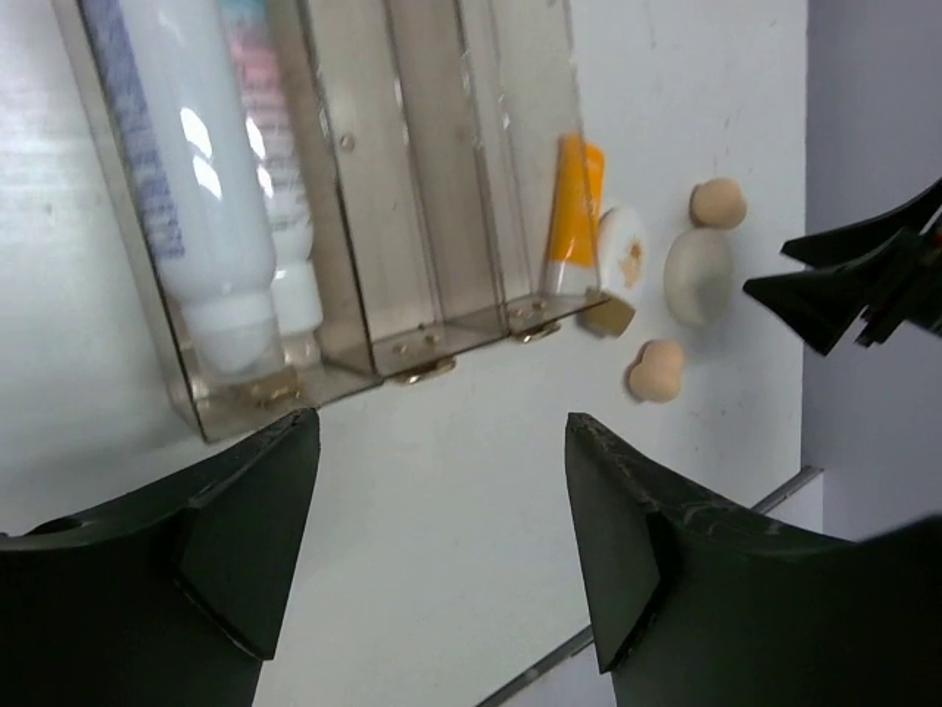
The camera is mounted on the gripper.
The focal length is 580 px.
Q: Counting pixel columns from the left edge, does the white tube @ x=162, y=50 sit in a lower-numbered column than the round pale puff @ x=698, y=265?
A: yes
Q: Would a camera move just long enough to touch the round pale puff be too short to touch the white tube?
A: no
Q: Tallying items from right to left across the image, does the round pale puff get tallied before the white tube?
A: yes
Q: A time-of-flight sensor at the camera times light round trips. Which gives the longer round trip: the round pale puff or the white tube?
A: the round pale puff
